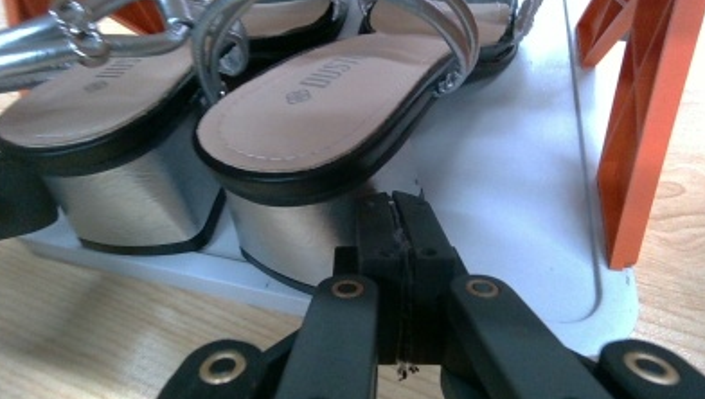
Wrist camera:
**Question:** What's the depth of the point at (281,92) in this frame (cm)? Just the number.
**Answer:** 9.3

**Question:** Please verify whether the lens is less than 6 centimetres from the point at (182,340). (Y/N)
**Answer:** N.

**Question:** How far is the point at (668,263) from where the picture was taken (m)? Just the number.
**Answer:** 0.126

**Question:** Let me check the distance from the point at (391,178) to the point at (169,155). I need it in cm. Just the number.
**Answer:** 7.1

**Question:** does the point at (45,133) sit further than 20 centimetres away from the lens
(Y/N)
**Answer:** N.

